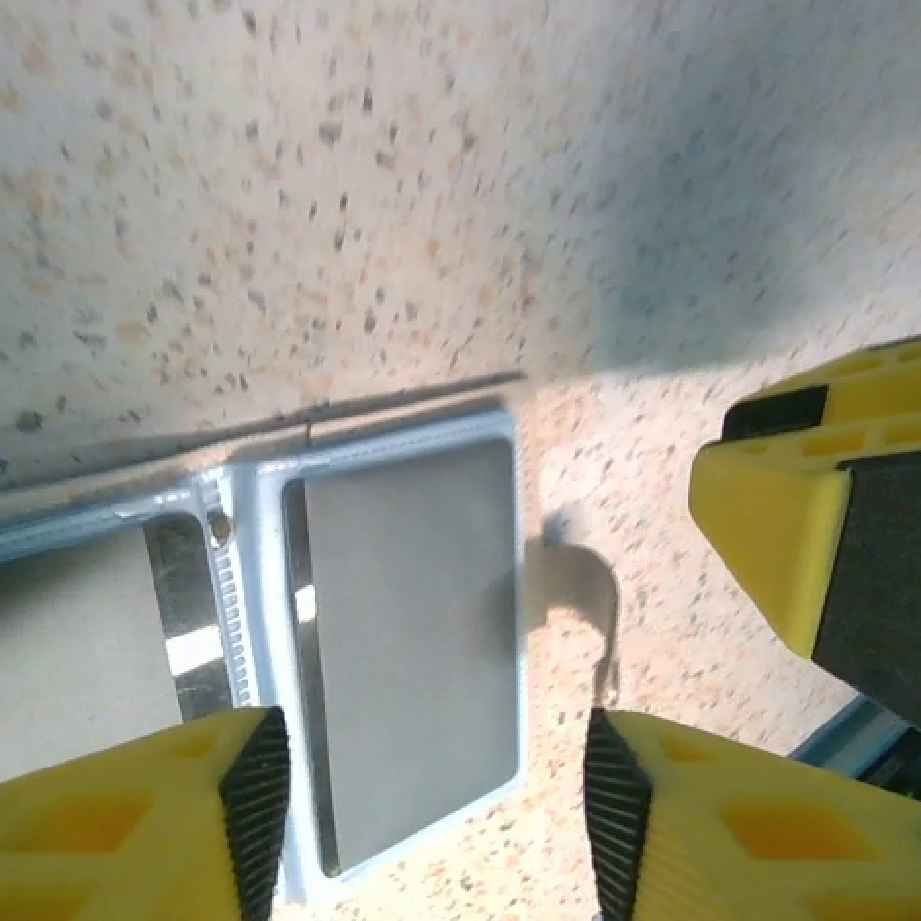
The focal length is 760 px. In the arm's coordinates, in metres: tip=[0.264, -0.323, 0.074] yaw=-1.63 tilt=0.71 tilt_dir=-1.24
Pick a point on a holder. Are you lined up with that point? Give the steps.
Holder: pixel (407, 628)
Going straight down, the gripper lands at: (246, 605)
Gap right in the image: about 0.035 m
Gap up in the image: about -0.015 m
Image right, in the arm's axes = (cos(yaw), sin(yaw)) = (cos(-1.63), sin(-1.63)) = (-0.059, -0.998)
Image up, in the arm's axes = (-sin(yaw), cos(yaw)) = (0.998, -0.059)
Move = gap right * image right + gap up * image up = 0.035 * (-0.059, -0.998) + (-0.015) * (0.998, -0.059) = (-0.017, -0.034) m
Goal = tip + move = (0.264, -0.323) + (-0.017, -0.034) = (0.247, -0.357) m
Length of the move = sqrt((-0.017)^2 + (-0.034)^2) = 0.038 m
Lined up (within 0.02 m)? 0.038 >= 0.02, so no
